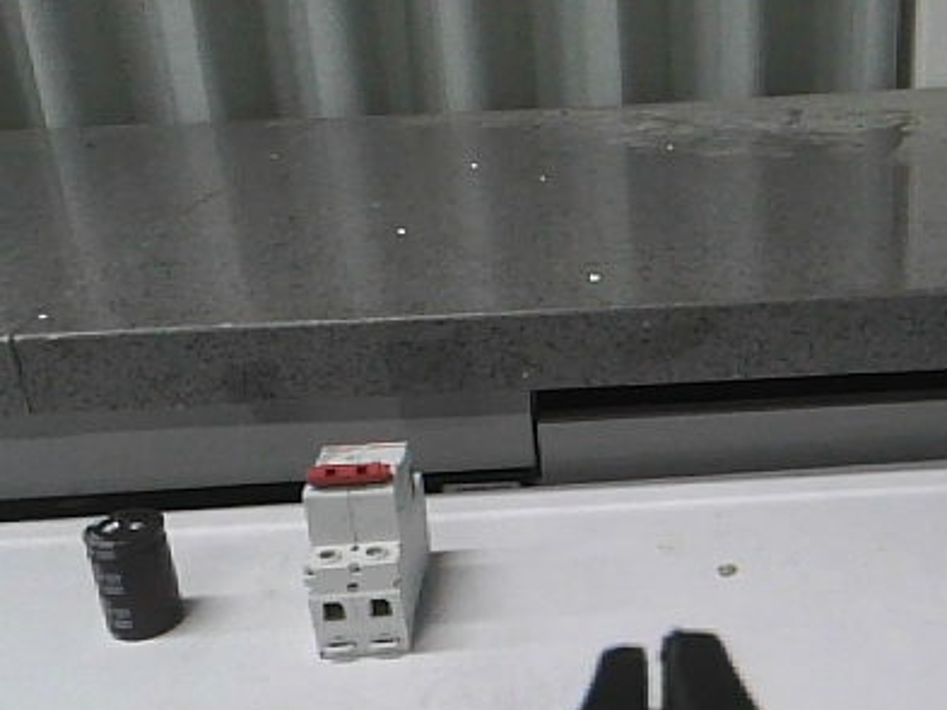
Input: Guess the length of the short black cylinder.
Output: 5.2 cm.
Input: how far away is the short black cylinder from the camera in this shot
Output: 47.0 cm.
